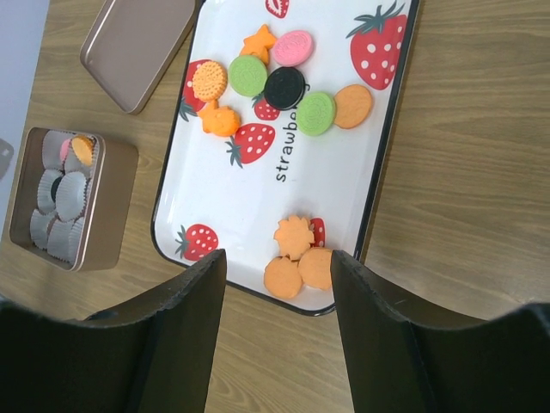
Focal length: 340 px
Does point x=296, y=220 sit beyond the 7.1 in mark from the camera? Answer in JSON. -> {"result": true}
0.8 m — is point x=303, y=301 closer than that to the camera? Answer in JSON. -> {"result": true}
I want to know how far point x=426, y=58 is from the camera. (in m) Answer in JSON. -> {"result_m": 0.301}
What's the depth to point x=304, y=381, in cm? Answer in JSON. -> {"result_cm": 33.5}
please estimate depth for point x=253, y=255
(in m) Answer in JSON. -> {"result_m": 0.367}
